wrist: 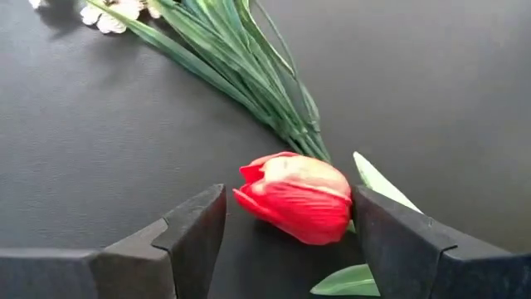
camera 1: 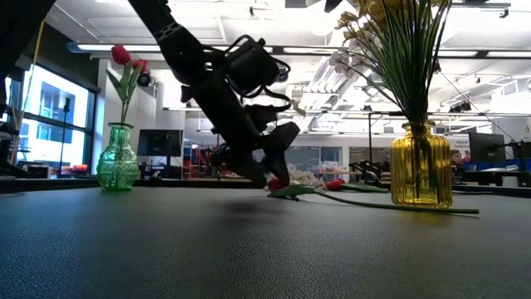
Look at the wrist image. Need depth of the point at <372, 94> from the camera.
15.9 centimetres

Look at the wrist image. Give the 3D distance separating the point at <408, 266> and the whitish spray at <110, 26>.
18.5 centimetres

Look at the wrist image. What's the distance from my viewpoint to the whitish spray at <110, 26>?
15.5 centimetres

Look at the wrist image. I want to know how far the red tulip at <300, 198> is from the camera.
10.0 centimetres

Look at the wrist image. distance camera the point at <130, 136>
13.1 centimetres

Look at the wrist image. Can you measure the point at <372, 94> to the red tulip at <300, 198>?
9.3 centimetres

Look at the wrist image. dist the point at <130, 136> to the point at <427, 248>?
12.9 centimetres

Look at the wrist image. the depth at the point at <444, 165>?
14.6 centimetres

